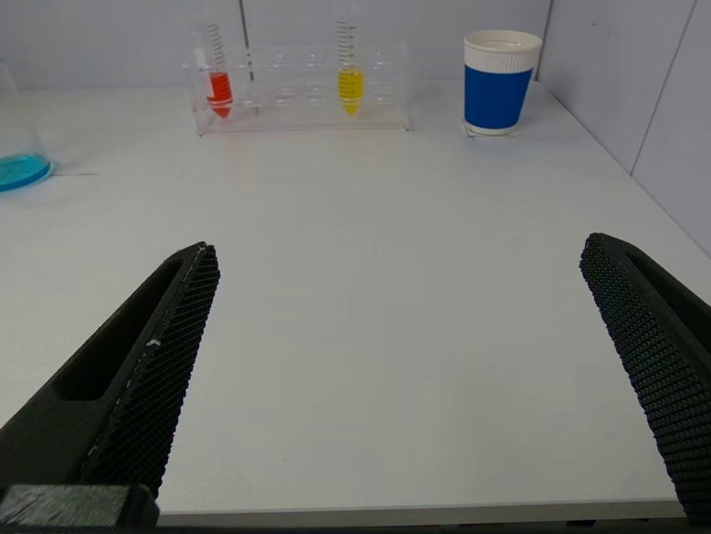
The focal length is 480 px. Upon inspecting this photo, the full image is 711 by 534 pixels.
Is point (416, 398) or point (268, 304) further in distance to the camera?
point (268, 304)

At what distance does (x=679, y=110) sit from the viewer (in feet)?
1.236

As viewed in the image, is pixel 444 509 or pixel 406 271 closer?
pixel 444 509

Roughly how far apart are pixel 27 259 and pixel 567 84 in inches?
23.22

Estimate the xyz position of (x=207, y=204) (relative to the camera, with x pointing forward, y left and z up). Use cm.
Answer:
(42.0, 12.8, 5.4)

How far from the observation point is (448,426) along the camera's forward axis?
0.787 ft

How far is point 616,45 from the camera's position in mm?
466

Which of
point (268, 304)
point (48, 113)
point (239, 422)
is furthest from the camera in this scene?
point (48, 113)

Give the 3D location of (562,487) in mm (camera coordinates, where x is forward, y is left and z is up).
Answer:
(213, -93, -99)

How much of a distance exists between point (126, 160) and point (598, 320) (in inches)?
17.91

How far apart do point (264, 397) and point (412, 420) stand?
3.12 inches

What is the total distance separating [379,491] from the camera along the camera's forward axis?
0.214 meters

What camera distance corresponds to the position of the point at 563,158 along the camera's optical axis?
1.561 ft

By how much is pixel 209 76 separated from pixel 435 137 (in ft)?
0.811

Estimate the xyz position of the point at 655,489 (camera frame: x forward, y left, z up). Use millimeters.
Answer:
(210, -134, -99)

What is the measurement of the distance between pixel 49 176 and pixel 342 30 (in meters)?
0.321

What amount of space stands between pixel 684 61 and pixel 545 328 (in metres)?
0.254

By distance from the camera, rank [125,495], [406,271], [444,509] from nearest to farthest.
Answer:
[125,495]
[444,509]
[406,271]

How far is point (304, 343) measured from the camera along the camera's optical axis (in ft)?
0.945

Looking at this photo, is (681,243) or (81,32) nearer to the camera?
(681,243)

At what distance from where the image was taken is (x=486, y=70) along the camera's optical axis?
0.475m

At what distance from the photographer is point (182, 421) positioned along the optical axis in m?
0.245

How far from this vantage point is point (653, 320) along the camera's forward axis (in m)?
0.091
